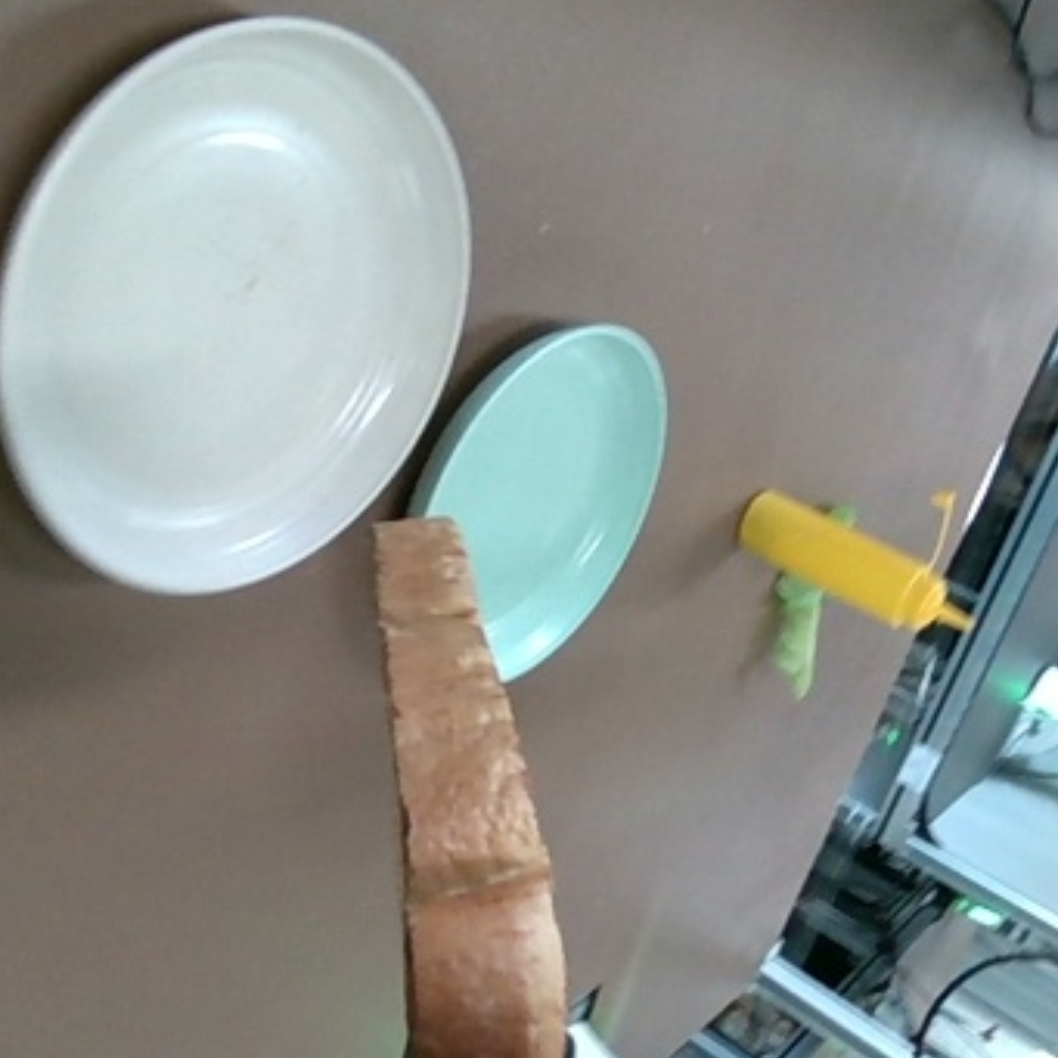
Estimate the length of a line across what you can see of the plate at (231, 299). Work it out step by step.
Real size: about 19.6 cm
Opposite edges: (231, 26), (231, 587)
Apparent size = 587 - 26 = 561 px
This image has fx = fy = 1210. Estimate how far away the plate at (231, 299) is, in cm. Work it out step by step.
Depth = focal length * real size / apparent size = 1210 * 19.6 / 561 = 42.3 cm
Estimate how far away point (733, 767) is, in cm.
119.1
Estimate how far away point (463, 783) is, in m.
0.151
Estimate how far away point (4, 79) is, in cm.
33.3
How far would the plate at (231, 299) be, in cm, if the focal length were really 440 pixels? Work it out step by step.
Depth = focal length * real size / apparent size = 440 * 19.6 / 561 = 15.4 cm
